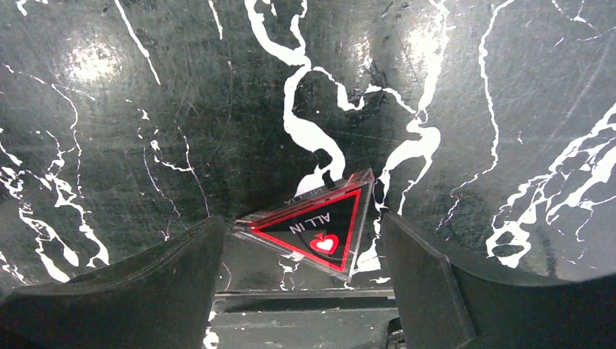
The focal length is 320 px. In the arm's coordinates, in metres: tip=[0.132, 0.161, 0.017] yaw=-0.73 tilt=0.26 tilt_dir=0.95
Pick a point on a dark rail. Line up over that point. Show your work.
Dark rail: at (305, 306)
Going straight down, the gripper lands at: (304, 218)
Gap right in the picture ≈ -0.001 m
Gap up in the picture ≈ -0.091 m
Picture right, in the arm's axes = (cos(yaw), sin(yaw)) = (cos(-0.73), sin(-0.73)) = (0.745, -0.667)
Picture up, in the arm's axes = (-sin(yaw), cos(yaw)) = (0.667, 0.745)
Move = gap right * picture right + gap up * picture up = -0.001 * (0.745, -0.667) + (-0.091) * (0.667, 0.745) = (-0.061, -0.067) m
Target = tip + move = (0.132, 0.161) + (-0.061, -0.067) = (0.071, 0.094) m
Length of the move = sqrt((-0.061)^2 + (-0.067)^2) = 0.091 m
Lined up before moving (within 0.02 m)? 0.091 >= 0.02, so no
